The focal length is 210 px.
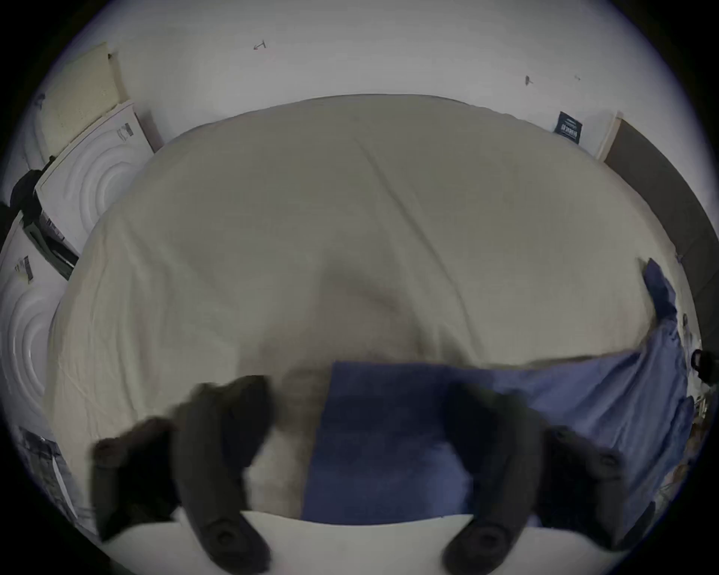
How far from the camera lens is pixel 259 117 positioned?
41.5cm

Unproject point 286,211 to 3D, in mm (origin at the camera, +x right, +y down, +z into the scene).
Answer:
(-62, -65, 166)

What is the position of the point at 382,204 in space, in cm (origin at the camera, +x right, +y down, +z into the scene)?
(1.9, -6.9, 16.5)

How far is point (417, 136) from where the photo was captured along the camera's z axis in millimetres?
252

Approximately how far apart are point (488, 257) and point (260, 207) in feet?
0.639

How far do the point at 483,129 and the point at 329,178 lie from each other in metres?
0.383

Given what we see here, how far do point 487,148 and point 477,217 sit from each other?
20.7 centimetres

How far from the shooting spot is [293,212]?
0.165 meters

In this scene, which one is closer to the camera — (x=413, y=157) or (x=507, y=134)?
(x=413, y=157)

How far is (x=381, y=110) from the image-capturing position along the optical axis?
34.8 centimetres

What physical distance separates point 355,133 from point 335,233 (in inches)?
8.67

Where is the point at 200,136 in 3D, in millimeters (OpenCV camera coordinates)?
(-507, -482, 428)

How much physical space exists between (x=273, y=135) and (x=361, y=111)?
191 mm

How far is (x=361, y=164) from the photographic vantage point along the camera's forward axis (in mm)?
203

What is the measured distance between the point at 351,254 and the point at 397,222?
0.149 feet

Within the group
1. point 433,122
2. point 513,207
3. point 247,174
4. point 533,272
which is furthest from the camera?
point 433,122

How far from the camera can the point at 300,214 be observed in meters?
0.163

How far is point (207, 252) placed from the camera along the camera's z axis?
0.150m

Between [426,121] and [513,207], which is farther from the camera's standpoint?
[426,121]

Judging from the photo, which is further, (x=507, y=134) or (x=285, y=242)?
(x=507, y=134)

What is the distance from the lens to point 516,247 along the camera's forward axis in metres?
0.141

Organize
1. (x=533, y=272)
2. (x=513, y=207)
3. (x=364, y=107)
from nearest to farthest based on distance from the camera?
1. (x=533, y=272)
2. (x=513, y=207)
3. (x=364, y=107)

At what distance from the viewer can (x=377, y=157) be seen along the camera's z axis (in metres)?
0.212
